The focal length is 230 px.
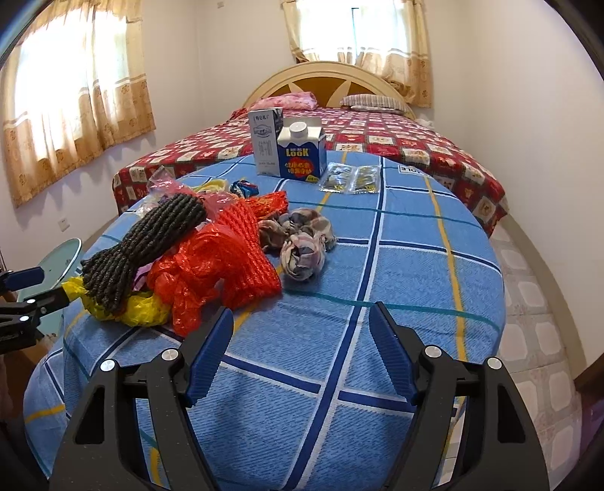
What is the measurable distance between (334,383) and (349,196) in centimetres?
26.4

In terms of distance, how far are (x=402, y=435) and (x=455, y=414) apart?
0.114 feet

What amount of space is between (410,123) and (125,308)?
1.619 meters

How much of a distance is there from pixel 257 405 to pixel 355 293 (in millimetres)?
112

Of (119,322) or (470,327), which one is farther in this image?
(119,322)

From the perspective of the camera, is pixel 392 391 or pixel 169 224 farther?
pixel 169 224

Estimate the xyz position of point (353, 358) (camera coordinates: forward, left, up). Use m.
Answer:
(0.129, -0.032, -0.069)

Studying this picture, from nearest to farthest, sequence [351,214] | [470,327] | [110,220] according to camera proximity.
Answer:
[470,327] < [351,214] < [110,220]

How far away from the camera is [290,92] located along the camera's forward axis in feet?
7.177

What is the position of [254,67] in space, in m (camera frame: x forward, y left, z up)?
(2.099, 0.541, 2.084)

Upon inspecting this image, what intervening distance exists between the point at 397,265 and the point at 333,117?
4.755 ft

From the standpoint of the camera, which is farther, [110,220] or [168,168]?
[110,220]

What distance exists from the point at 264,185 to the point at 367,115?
1.543 meters

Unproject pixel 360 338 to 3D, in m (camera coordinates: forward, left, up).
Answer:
(0.142, -0.039, -0.061)

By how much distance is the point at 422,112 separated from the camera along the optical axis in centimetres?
198.1

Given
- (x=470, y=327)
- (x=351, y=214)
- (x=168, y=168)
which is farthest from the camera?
(x=168, y=168)

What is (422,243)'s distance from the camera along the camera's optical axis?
0.220m

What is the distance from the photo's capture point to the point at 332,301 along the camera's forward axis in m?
0.175

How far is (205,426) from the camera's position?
9.2cm

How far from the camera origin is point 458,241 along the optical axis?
0.216 metres

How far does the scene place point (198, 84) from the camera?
220.9 cm

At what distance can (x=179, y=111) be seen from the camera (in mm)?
2073

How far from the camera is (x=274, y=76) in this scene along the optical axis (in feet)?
6.960
